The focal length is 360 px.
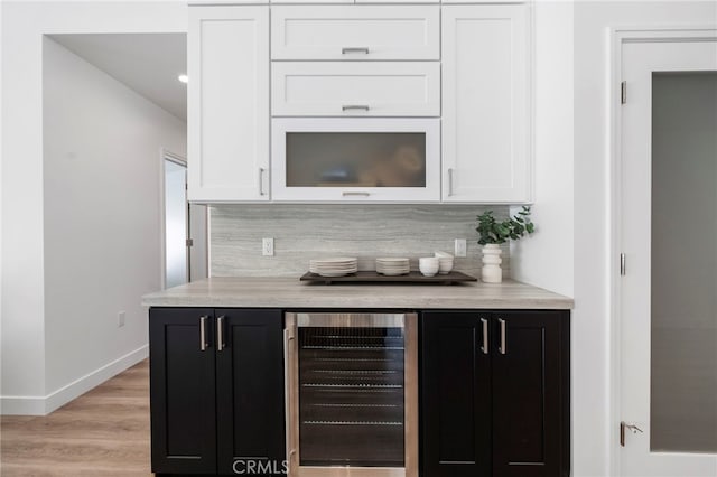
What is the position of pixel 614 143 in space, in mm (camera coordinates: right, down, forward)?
(1073, -397, 1495)

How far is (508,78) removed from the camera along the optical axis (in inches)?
74.0

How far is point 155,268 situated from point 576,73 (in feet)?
13.1

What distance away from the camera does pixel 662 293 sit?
1.52 metres

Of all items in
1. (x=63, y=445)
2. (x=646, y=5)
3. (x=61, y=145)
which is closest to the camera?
(x=646, y=5)

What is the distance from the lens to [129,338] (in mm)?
3381

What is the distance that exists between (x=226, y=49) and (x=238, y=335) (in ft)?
4.85

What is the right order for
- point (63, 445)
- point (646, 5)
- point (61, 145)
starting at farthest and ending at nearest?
1. point (61, 145)
2. point (63, 445)
3. point (646, 5)

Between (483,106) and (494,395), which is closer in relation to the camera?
(494,395)

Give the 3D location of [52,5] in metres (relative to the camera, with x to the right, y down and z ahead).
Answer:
(-2.06, -1.57, 2.40)

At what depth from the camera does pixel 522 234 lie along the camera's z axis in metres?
2.05

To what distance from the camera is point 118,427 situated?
2.25 metres

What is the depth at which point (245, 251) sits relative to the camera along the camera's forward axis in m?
2.30

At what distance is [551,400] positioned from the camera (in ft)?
4.98

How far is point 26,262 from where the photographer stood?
7.94 feet

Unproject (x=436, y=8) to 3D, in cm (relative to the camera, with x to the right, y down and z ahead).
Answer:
(41, -121, 187)

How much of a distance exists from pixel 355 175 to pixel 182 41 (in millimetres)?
1686

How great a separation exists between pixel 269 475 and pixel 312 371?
0.49 m

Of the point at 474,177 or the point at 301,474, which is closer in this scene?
the point at 301,474

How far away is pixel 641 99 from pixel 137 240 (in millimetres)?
4004

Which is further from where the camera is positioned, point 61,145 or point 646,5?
point 61,145

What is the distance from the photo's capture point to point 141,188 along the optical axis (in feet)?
11.8

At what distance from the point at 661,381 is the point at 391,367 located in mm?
1149
